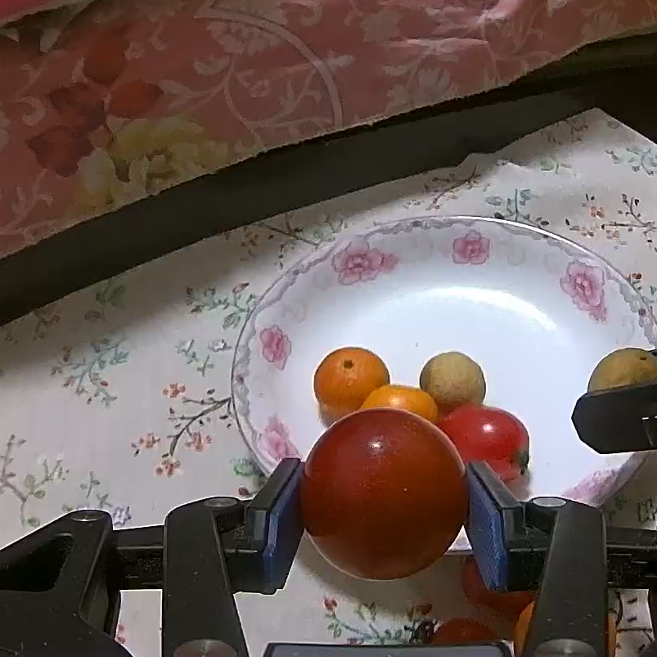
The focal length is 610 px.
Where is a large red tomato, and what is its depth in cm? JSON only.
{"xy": [383, 490], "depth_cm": 12.5}
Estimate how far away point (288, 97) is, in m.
0.330
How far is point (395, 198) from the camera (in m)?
0.379
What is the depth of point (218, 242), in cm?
35.6
